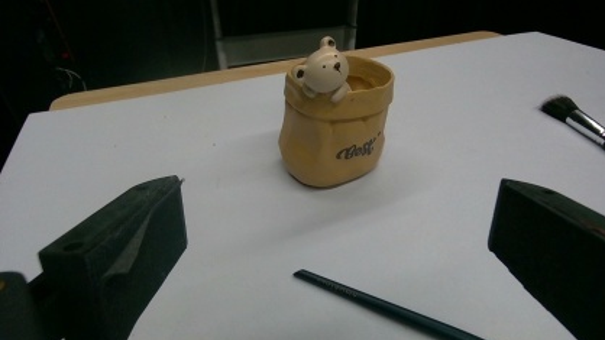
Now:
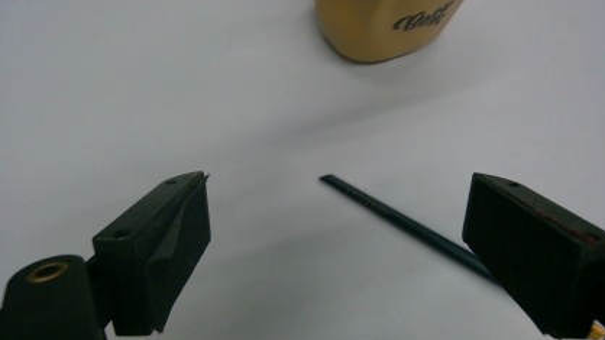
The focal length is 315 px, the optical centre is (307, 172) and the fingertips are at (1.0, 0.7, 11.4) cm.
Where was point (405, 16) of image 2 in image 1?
[343, 149]
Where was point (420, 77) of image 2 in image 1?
[368, 194]
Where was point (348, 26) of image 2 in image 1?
[304, 161]
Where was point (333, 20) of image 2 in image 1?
[294, 160]
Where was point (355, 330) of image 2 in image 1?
out of view
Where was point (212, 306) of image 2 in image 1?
out of view
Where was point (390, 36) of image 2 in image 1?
[336, 164]
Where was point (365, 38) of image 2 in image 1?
[318, 167]
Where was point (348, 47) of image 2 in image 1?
[307, 176]
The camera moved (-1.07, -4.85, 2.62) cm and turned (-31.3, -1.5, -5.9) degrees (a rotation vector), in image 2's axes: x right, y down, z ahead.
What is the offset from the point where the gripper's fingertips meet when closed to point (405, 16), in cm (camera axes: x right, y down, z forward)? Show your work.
In image 1: (343, 149)
Lens distortion: small
Corrected for the turn = (343, 149) rotated by (31.3, 1.5, 5.9) degrees = (374, -47)
Parallax in y = -47 − 16 = -63 px
Pixels from centre = -47 − 172 = -219 px
Depth = (focal length × move down − pixels from centre × move ahead) ÷ parallax = (315 × (-4.85) − (-219) × 2.62) ÷ (-63) = (-1527.75 − (-573.78)) ÷ (-63) = -953.97 ÷ (-63) = 15.1 cm
Right of the camera = (x − centre x) × depth ÷ focal length = (405 − 307) × 15.1 ÷ 315 = 4.7 cm
Down from the camera = (y − centre y) × depth ÷ focal length = (16 − 172) × 15.1 ÷ 315 = -7.5 cm
Offset = (right, down, depth) − fingertips = (4.7, -7.5, 15.1) − (1.0, 0.7, 11.4) = (3.7, -8.2, 3.7) cm
Between the fingers? no
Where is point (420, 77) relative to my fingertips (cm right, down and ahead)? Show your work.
In image 1: (368, 194)
Lens distortion: small
Corrected for the turn = (368, 194) rotated by (31.3, 1.5, 5.9) degrees = (391, 17)
Parallax in y = 17 − 77 = -60 px
Pixels from centre = 17 − 172 = -155 px
Depth = (focal length × move down − pixels from centre × move ahead) ÷ parallax = (315 × (-4.85) − (-155) × 2.62) ÷ (-60) = (-1527.75 − (-406.1)) ÷ (-60) = -1121.65 ÷ (-60) = 18.7 cm
Right of the camera = (x − centre x) × depth ÷ focal length = (420 − 307) × 18.7 ÷ 315 = 6.7 cm
Down from the camera = (y − centre y) × depth ÷ focal length = (77 − 172) × 18.7 ÷ 315 = -5.6 cm
Offset = (right, down, depth) − fingertips = (6.7, -5.6, 18.7) − (1.0, 0.7, 11.4) = (5.7, -6.3, 7.3) cm
Between the fingers? no
